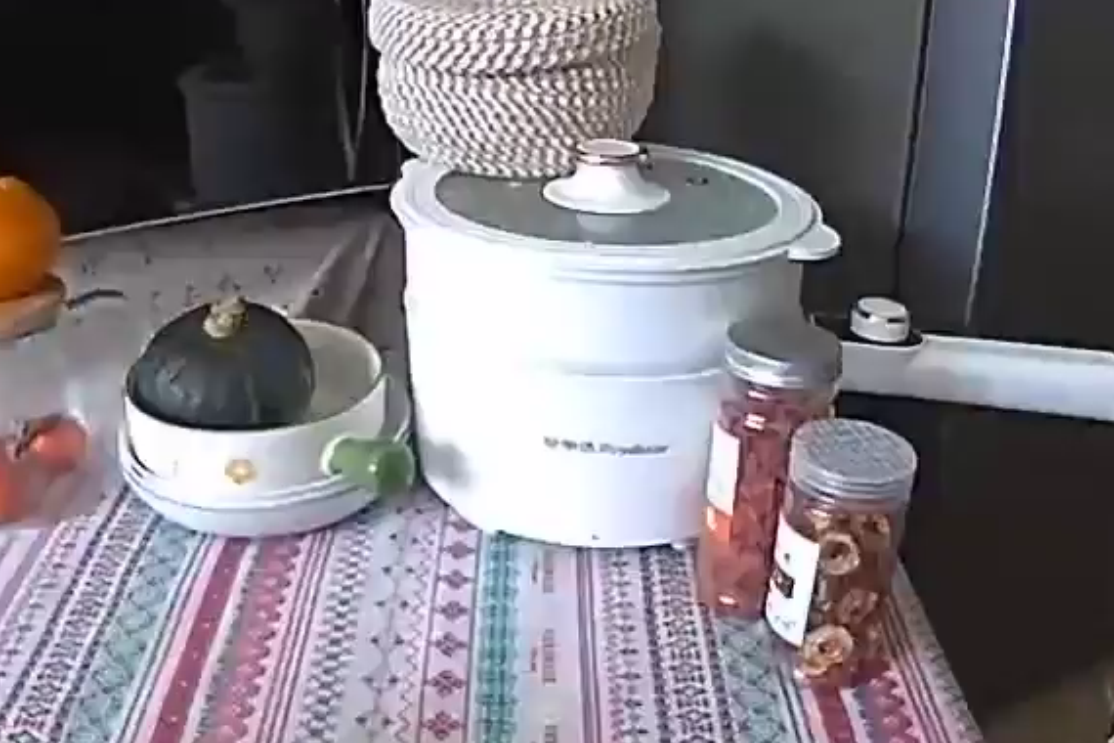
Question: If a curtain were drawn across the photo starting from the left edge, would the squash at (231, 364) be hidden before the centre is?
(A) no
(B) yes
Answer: (B)

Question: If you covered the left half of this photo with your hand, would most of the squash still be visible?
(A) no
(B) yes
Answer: (A)

